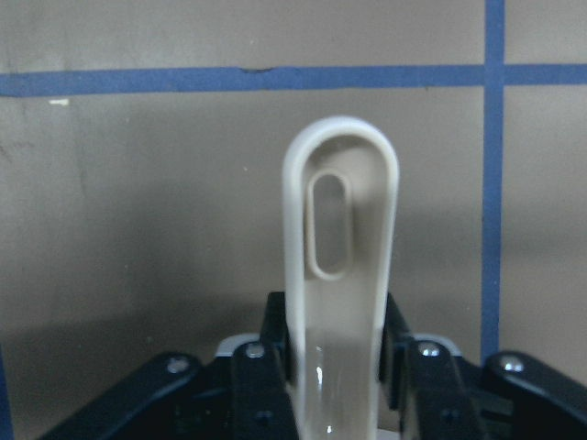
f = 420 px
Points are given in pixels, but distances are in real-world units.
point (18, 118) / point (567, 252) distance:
10.3 inches
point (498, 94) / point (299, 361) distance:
6.1 inches
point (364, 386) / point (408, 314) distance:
2.6 inches
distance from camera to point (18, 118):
7.1 inches
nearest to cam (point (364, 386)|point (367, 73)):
point (364, 386)
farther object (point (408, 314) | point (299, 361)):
point (408, 314)
